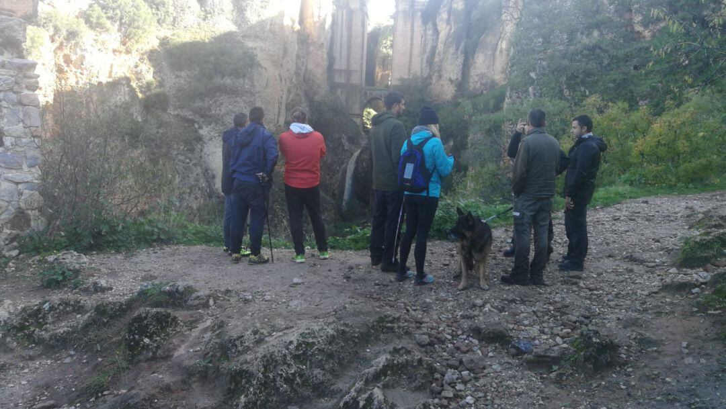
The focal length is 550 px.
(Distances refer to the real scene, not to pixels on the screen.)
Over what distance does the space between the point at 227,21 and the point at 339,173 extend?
37.5 feet

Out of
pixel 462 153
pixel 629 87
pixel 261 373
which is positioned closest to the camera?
pixel 261 373

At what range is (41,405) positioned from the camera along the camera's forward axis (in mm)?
4336

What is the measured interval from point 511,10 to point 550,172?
120 feet

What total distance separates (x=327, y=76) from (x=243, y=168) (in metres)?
38.2

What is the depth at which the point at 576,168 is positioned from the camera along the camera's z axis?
20.4 feet

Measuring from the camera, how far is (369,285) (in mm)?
6141

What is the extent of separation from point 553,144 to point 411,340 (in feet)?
8.80

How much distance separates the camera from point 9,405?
14.3ft

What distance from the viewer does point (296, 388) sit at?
165 inches

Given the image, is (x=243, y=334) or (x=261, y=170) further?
(x=261, y=170)

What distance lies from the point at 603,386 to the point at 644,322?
1.05 metres

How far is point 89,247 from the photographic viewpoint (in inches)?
299

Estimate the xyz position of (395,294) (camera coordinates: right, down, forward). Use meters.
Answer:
(0.35, 0.97, 5.87)

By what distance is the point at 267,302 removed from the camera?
5500mm

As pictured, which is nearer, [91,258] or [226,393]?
[226,393]

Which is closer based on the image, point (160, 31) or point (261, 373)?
point (261, 373)

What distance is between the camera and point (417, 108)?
50.2 meters

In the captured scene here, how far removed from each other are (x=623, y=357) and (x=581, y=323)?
75 centimetres

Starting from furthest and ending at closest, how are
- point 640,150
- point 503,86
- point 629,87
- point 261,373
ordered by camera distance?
point 503,86 → point 629,87 → point 640,150 → point 261,373

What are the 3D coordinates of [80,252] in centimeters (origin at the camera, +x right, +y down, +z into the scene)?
(-387, 65, 746)

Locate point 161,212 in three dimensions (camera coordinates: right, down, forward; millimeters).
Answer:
(-3514, 141, 9516)

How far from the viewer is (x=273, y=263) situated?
7.05m
